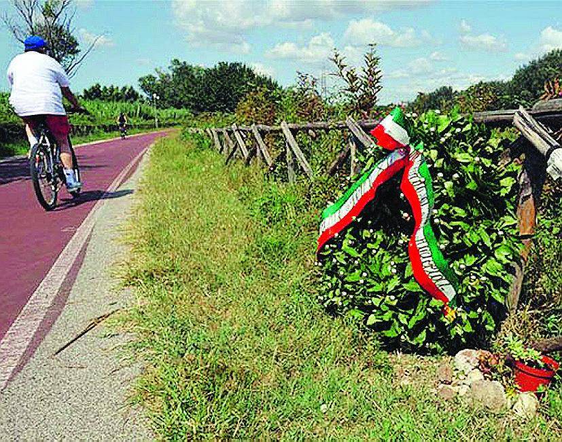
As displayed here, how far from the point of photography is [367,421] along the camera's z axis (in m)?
2.86

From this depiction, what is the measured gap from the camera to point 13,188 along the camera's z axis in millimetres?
11391

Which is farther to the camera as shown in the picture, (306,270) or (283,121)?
(283,121)

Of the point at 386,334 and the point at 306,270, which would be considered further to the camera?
the point at 306,270

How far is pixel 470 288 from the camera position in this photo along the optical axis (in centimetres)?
353

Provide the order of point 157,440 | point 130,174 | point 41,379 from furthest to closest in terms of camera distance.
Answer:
point 130,174, point 41,379, point 157,440

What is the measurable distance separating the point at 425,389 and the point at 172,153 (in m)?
15.6

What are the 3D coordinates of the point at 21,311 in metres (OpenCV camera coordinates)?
(-1.98, 0.69, 4.36)

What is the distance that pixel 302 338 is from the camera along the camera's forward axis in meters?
3.63

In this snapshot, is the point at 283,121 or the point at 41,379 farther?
the point at 283,121

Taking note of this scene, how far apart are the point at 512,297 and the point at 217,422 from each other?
7.22ft

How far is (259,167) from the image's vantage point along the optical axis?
32.9 ft

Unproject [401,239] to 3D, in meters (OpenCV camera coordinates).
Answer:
(0.77, 0.12, 3.68)

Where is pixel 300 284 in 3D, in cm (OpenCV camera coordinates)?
(15, 49, 441)

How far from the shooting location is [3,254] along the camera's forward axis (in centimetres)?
598

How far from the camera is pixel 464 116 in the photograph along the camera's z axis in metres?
3.79

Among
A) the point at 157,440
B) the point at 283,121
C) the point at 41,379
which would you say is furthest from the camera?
the point at 283,121

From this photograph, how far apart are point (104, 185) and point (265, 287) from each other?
8033 mm

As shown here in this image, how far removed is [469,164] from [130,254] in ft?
11.4

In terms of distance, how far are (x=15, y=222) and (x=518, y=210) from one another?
637cm

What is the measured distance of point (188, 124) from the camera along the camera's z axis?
1137 inches

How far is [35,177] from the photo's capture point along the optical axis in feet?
24.2

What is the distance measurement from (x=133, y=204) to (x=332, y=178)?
385 centimetres
